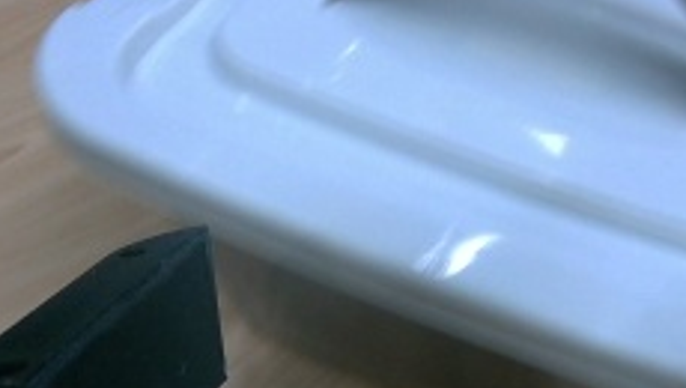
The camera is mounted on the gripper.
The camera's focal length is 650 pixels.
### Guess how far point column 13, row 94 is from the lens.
37cm.

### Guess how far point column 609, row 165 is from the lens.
16cm.

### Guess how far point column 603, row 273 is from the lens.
14cm.

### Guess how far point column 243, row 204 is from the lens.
16cm.

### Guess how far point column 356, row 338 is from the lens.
24cm.

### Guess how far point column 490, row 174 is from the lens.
16cm.

